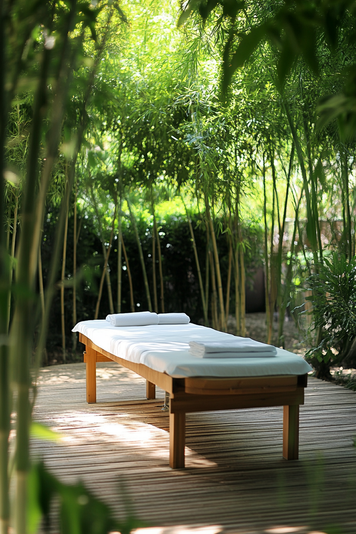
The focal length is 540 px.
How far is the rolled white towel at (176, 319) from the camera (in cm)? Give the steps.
Edges: (158, 319), (189, 318)
True size ≈ 21.8 cm
Size in pixels = √((189 - 158)² + (319 - 318)²) = 31 px
Distance = focal length · true size / size in pixels = 540 · 21.8 / 31 = 379.7 cm
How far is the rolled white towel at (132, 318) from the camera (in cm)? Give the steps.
Edges: (106, 320), (158, 317)
True size ≈ 35.2 cm
Size in pixels = √((158 - 106)² + (320 - 317)²) = 52 px
Distance = focal length · true size / size in pixels = 540 · 35.2 / 52 = 365.5 cm
